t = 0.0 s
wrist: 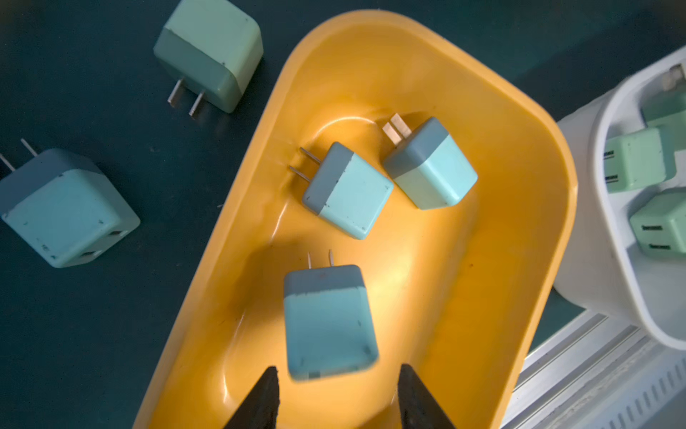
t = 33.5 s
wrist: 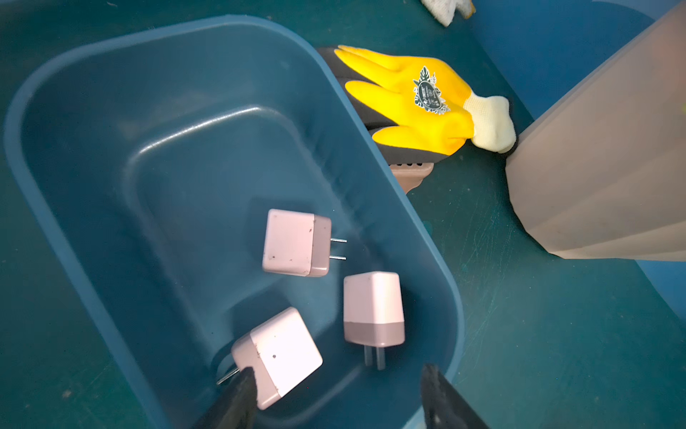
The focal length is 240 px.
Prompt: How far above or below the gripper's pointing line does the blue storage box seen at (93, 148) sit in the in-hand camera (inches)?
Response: Roughly 2.5 inches up.

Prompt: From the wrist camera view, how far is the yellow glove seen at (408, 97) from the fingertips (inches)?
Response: The yellow glove seen at (408, 97) is 7.7 inches away.

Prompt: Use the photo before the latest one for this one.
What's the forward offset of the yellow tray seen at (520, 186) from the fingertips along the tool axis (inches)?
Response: Estimated 3.1 inches.

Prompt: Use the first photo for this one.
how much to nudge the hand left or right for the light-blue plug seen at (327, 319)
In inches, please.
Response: 0.2 inches to the left, more or less.

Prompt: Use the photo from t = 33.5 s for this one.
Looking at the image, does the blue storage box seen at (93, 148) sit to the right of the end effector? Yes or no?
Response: no

